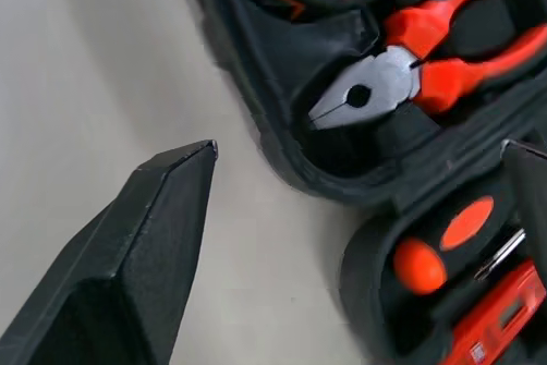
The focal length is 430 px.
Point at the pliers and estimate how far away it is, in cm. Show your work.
Pixel: (371, 88)
Endpoints: (406, 7), (452, 106)
Apparent size = √((452 − 406)² + (106 − 7)²) = 109 px
Physical size ≈ 4.2 cm
Distance from the camera = focal length × physical size ÷ apparent size = 430 × 4.2 ÷ 109 = 16.6 cm
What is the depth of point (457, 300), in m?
0.168
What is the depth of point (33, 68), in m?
0.118
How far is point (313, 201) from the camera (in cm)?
15.5
